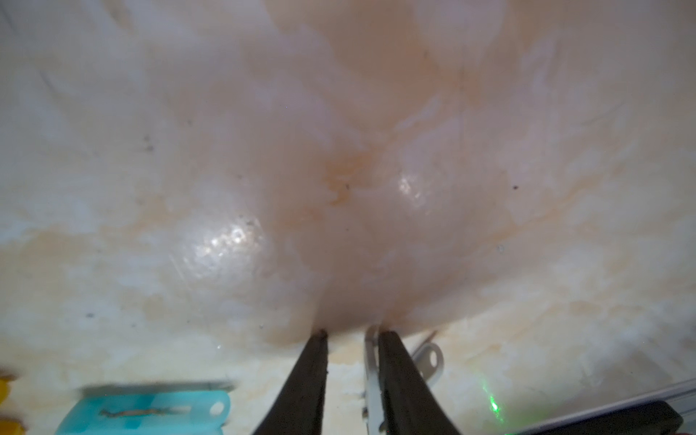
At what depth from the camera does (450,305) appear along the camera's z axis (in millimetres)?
95

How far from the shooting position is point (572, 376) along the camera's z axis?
131mm

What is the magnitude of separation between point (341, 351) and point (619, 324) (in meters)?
0.131

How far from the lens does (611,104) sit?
0.222 ft

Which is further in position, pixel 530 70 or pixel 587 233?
pixel 587 233

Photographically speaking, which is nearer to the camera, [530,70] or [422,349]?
[530,70]

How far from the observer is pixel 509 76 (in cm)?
6.1

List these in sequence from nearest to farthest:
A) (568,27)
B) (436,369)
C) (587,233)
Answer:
(568,27), (587,233), (436,369)

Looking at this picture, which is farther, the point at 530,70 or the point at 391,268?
the point at 391,268

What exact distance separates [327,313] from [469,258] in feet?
0.176

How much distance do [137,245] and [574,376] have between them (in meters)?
0.207

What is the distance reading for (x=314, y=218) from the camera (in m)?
0.072

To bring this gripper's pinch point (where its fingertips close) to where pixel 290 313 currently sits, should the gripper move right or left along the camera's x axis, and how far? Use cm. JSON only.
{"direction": "left", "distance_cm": 2.1}

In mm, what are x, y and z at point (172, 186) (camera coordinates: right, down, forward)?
(-46, -7, 63)

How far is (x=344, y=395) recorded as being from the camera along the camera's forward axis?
113 millimetres

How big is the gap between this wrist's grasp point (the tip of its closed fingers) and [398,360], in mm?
26

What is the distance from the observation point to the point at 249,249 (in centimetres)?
7.4

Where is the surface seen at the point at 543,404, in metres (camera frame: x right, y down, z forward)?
(0.114, 0.103, 0.142)

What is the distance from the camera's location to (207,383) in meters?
0.098

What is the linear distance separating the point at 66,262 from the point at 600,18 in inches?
5.98

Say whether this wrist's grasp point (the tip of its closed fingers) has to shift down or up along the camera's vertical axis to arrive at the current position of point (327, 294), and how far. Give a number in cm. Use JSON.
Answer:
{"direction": "up", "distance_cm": 2.5}

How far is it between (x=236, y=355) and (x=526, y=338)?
12.5cm

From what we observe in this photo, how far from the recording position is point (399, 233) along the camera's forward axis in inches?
3.06

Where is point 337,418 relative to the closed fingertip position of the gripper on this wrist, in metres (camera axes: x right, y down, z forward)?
(-0.006, 0.044, 0.026)

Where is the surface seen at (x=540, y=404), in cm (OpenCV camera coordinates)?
(11.2, 10.3, 14.1)

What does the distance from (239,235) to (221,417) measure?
7.4cm

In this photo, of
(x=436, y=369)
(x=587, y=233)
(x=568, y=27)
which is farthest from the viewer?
(x=436, y=369)
